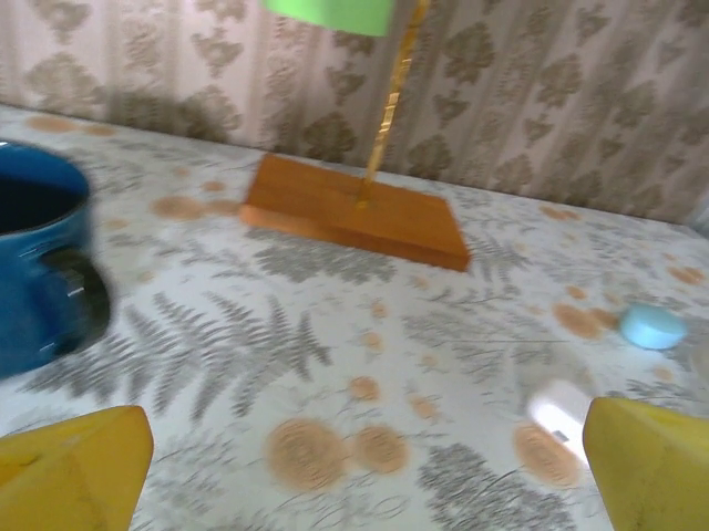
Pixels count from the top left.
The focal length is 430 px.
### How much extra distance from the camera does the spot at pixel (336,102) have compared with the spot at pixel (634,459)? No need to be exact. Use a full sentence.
From the camera, the spot at pixel (336,102) is more distant than the spot at pixel (634,459) by 436 mm.

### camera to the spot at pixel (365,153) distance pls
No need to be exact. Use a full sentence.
The depth of the spot at pixel (365,153) is 560 mm.

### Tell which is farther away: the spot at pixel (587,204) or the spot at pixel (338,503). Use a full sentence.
Out of the spot at pixel (587,204) and the spot at pixel (338,503), the one further from the camera is the spot at pixel (587,204).

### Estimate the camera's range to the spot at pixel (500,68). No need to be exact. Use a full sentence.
From the lens, the spot at pixel (500,68) is about 534 mm away.

